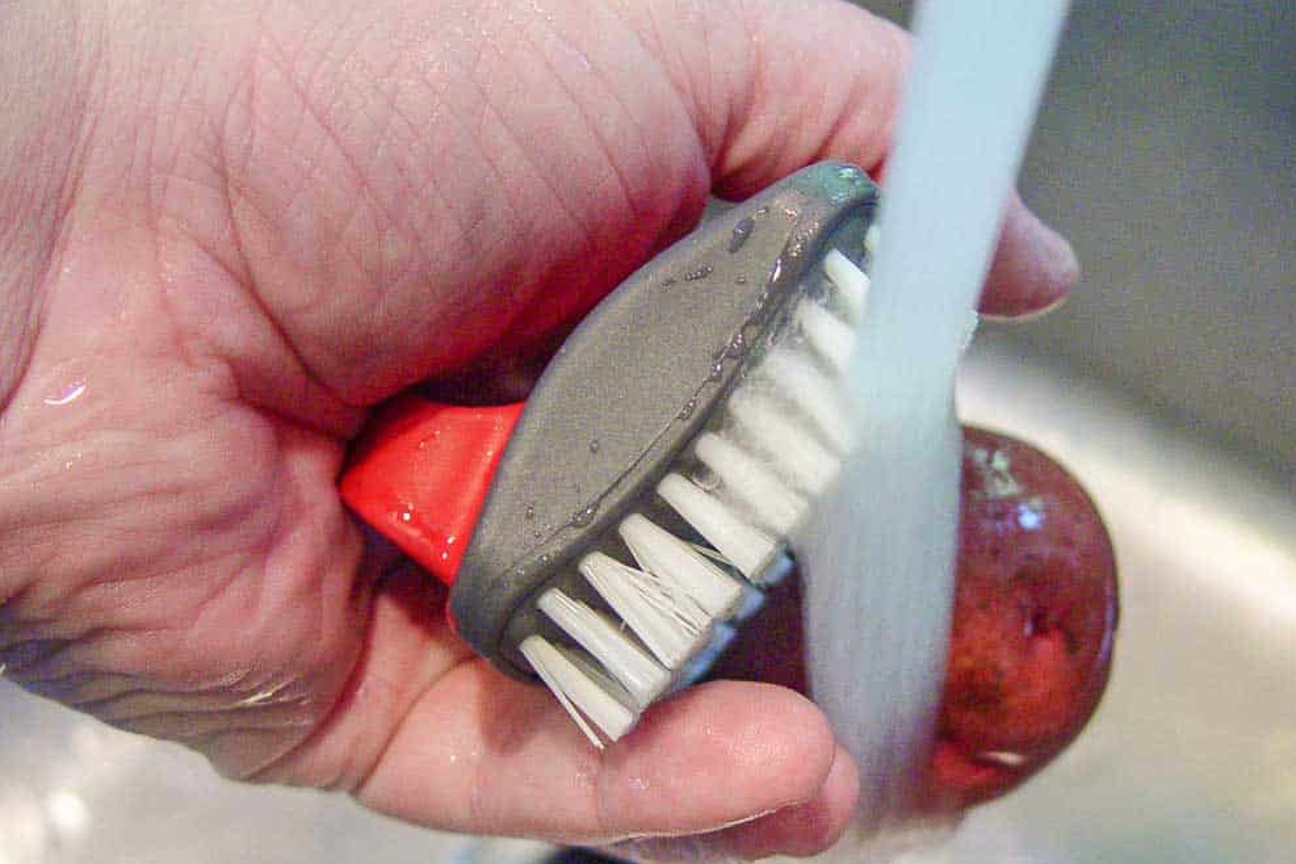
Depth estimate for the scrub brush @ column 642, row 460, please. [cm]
Somewhere near 29.7cm.
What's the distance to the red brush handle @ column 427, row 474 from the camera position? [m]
It's roughly 0.334m from the lens.
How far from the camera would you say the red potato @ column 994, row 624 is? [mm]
About 344mm.
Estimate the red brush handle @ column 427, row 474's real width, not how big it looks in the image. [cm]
Around 2.4cm, I'd say.
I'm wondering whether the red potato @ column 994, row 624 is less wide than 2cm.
No.
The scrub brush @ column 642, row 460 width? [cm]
4.5cm
